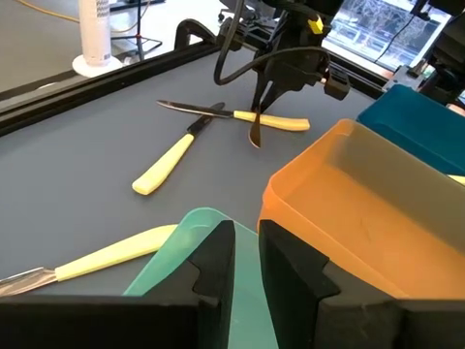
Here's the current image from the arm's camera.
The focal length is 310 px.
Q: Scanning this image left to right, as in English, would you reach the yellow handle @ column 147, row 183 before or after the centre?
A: before
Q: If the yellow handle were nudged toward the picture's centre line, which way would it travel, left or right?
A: right
